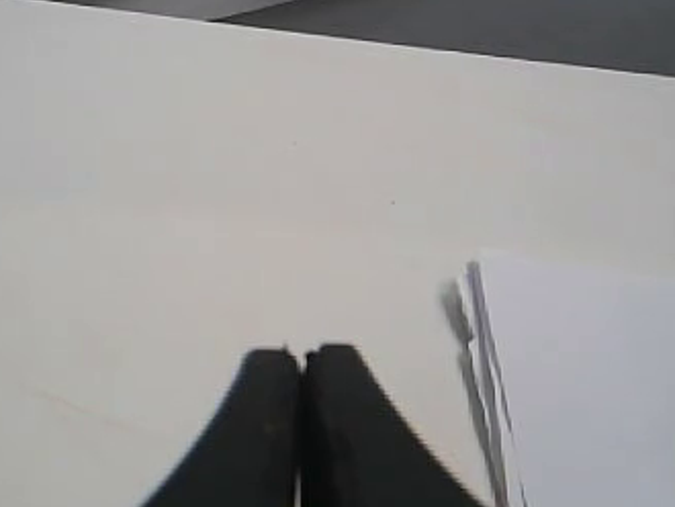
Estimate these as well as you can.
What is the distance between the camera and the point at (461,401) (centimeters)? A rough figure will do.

39 centimeters.

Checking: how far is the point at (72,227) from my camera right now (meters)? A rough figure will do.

0.45 meters.

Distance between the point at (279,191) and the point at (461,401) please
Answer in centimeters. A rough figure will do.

15 centimeters.

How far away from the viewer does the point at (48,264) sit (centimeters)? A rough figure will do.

42 centimeters.

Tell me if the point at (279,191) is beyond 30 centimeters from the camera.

Yep.

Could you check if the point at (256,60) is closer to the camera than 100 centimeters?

Yep.

